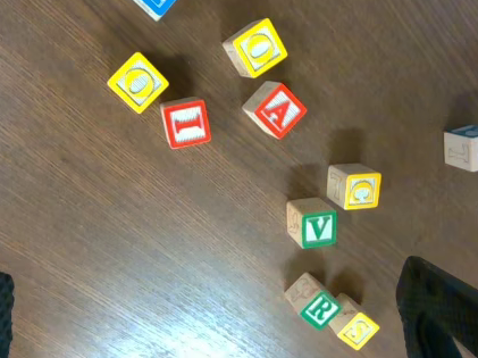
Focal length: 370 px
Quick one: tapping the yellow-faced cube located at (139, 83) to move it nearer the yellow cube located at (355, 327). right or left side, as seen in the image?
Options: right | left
left

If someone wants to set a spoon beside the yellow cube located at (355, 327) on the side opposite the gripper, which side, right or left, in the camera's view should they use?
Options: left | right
right

